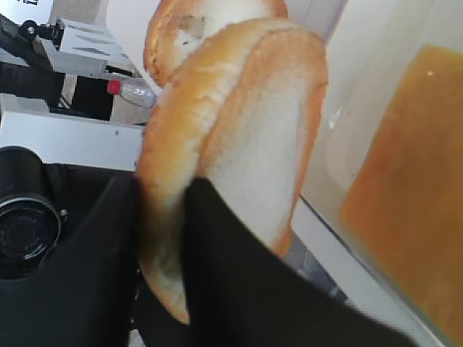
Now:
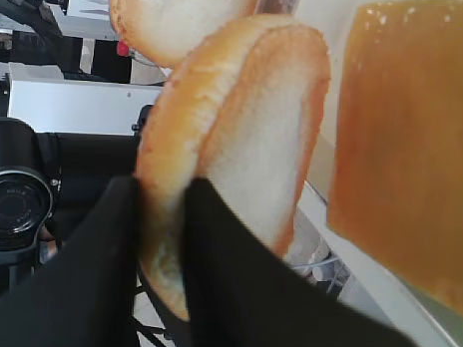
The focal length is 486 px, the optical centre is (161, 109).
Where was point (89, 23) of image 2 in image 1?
[79, 60]
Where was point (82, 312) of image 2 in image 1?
on the gripper
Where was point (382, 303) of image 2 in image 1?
hidden
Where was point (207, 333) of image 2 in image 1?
on the gripper
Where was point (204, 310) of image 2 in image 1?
on the gripper
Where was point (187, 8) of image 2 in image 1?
hidden
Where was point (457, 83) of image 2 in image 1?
out of view
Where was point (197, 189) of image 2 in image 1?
on the gripper
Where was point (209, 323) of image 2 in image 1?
on the gripper
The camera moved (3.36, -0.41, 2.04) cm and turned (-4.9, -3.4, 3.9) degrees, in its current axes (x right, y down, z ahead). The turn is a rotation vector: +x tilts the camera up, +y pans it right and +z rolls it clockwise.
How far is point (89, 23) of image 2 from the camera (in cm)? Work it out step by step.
Same point in image 1: (79, 60)
Lens distortion: small
Corrected for the turn = (79, 60) rotated by (4.9, 3.4, -3.9) degrees = (103, 23)
Parallax in x = 103 - 89 = 14 px
Pixels from centre = 103 - 161 = -58 px
Depth = (focal length * move right - pixels from centre * move ahead) / parallax = (486 * 3.36 - (-58) * 2.04) / 14 = (1632.96 - (-118.32)) / 14 = 1751.28 / 14 = 125.1 cm
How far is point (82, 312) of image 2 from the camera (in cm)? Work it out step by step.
Same point in image 1: it moves with the camera, so can't triangulate
Depth ~ 6.4 cm
